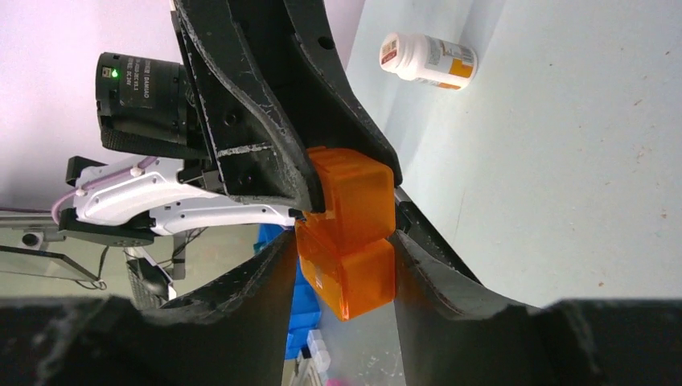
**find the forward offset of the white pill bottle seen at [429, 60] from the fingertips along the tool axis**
Approx. 10.3 in

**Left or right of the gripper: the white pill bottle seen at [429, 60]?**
Right

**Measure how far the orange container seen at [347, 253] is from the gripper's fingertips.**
Approx. 1.4 in

